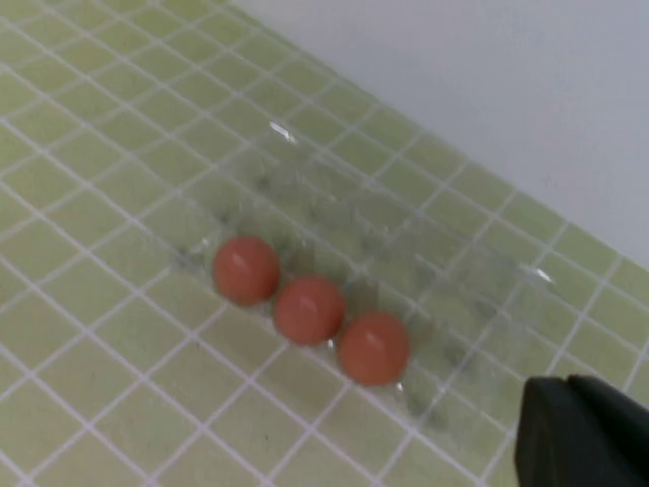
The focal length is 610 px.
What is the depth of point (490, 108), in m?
0.502
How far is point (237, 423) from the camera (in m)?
0.359
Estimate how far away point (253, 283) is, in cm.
37.6
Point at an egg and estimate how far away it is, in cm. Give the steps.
Location: (308, 308)
Edge pixels: (275, 310), (343, 310)
Span in pixels = 343 - 275 = 68 px
True span: about 4.3 cm
Depth = focal length * true span / span in pixels = 610 * 4.3 / 68 = 38.6 cm
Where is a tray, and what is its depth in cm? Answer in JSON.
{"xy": [406, 232], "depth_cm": 47.6}
